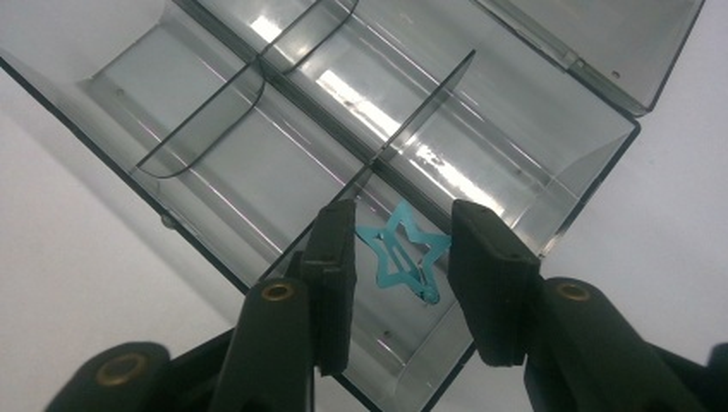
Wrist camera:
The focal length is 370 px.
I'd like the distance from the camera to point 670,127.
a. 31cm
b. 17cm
b. 17cm

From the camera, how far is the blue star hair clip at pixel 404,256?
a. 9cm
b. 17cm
a. 9cm

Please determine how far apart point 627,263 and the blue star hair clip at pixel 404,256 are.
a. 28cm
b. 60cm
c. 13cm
c. 13cm

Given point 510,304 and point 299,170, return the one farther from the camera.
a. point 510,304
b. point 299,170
b. point 299,170

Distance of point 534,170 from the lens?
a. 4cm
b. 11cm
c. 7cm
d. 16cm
d. 16cm

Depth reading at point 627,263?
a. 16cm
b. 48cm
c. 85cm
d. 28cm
a. 16cm

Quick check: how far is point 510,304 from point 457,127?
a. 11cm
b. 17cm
a. 11cm

